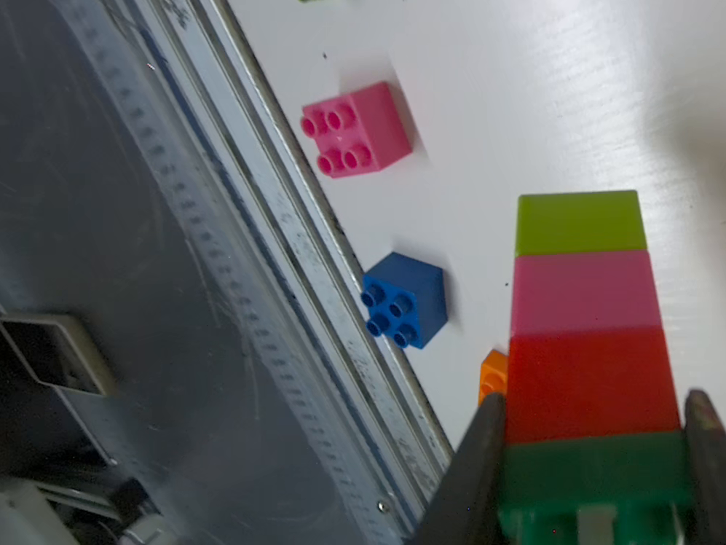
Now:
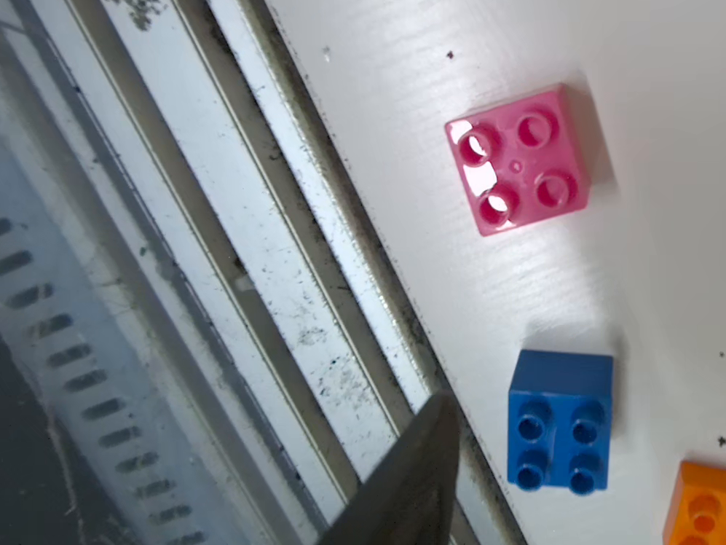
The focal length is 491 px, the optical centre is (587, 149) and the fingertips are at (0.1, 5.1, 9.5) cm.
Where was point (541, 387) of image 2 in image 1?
[379, 276]
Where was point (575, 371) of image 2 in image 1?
[414, 270]
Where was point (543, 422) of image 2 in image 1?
[375, 298]
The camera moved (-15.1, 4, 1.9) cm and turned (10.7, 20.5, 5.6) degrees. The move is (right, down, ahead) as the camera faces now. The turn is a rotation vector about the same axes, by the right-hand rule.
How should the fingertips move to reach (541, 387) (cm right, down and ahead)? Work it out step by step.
Same point in image 1: (379, 276)
Lens distortion: small
Without the rotation = (379, 276) rotated by (-10.7, -20.5, -5.6) degrees = (113, 472)
Disparity in x = 113 − 541 = -428 px
Pixels from centre = 113 − 587 = -474 px
Depth = (focal length × move right − pixels from centre × move ahead) ÷ disparity = (491 × (-15.1) − (-474) × 1.9) ÷ (-428) = (-7414.1 − (-900.6)) ÷ (-428) = -6513.5 ÷ (-428) = 15.2 cm
Right of the camera ≈ -1.4 cm
Down from the camera ≈ 6.9 cm
From the fingertips = (right, down, depth) − fingertips = (-1.4, 6.9, 15.2) − (0.1, 5.1, 9.5) = (-1.5, 1.8, 5.7) cm
Would closing now pinch that exact spot? no
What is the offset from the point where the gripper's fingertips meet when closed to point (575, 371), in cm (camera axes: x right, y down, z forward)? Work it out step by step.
Same point in image 1: (414, 270)
Lens distortion: small
Without the rotation = (414, 270) rotated by (-10.7, -20.5, -5.6) degrees = (173, 450)
Disparity in x = 173 − 575 = -402 px
Pixels from centre = 173 − 587 = -414 px
Depth = (focal length × move right − pixels from centre × move ahead) ÷ disparity = (491 × (-15.1) − (-414) × 1.9) ÷ (-402) = (-7414.1 − (-786.6)) ÷ (-402) = -6627.5 ÷ (-402) = 16.5 cm
Right of the camera ≈ -0.4 cm
Down from the camera ≈ 7.0 cm
From the fingertips = (right, down, depth) − fingertips = (-0.4, 7.0, 16.5) − (0.1, 5.1, 9.5) = (-0.5, 1.9, 7.0) cm
Would closing now pinch that exact spot? no
